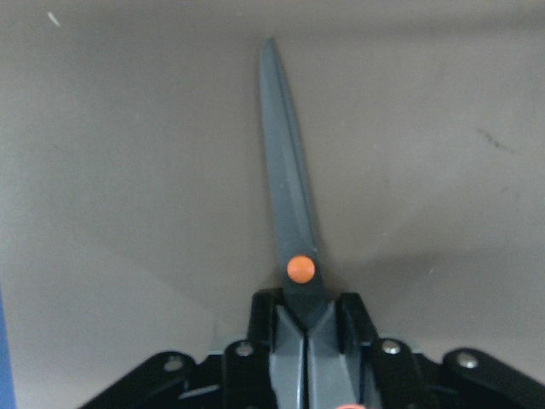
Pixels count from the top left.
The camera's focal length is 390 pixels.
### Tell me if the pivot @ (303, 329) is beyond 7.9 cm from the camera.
yep

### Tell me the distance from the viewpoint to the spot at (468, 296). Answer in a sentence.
I'd estimate 15.6 cm.

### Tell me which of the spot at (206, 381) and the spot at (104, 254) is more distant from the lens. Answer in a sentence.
I think the spot at (104, 254).

